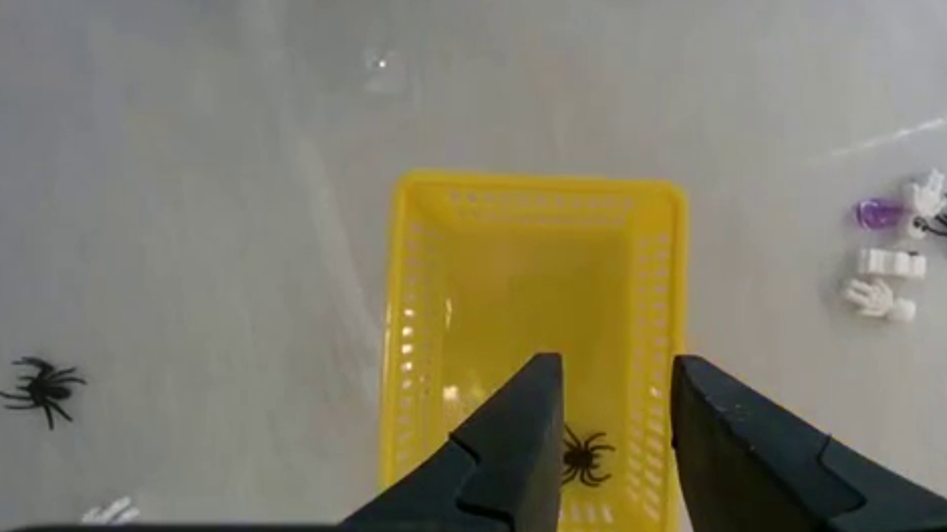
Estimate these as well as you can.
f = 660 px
How much reach is still needed along the approach axis to get level with the yellow basket @ (512, 301)? (in centimetres) No need to be exact. Answer: The remaining forward travel before the fingers are even with the yellow basket @ (512, 301) is 18 cm.
Operator check: the yellow basket @ (512, 301) left or right of TCP? Answer: Relative to the end effector, the yellow basket @ (512, 301) falls on the left.
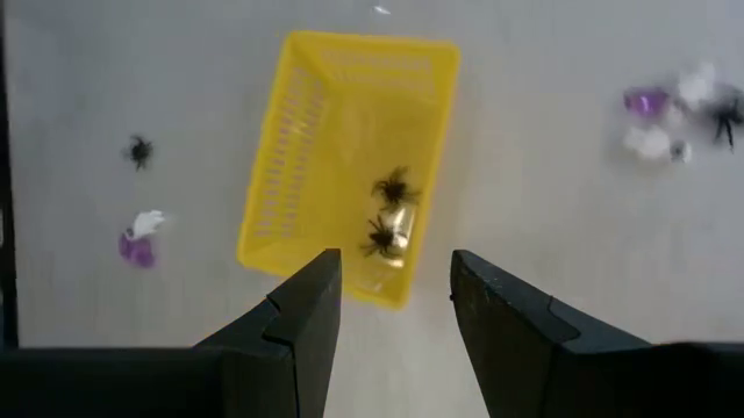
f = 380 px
How much reach is still needed along the approach axis to get level with the yellow basket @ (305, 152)? (in centimetres) No need to be exact. Answer: The remaining forward travel before the fingers are even with the yellow basket is 18 cm.
Operator check: the yellow basket left or right of TCP? Answer: Relative to the end effector, the yellow basket falls on the left.
